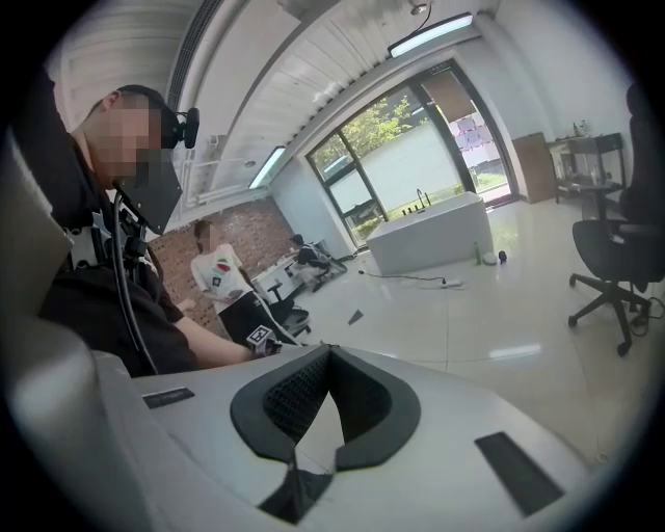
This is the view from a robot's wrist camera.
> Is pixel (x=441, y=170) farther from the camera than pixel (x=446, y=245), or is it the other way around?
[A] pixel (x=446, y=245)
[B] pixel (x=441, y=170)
B
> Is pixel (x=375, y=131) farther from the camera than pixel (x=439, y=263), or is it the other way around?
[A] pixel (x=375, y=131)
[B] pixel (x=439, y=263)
A
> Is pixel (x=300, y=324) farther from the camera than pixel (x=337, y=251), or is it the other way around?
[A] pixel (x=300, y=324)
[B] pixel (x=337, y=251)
B
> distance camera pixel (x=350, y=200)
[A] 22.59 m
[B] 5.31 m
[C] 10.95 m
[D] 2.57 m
B
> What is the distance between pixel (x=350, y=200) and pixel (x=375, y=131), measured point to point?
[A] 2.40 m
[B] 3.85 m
A
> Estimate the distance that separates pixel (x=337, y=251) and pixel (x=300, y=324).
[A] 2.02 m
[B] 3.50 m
B
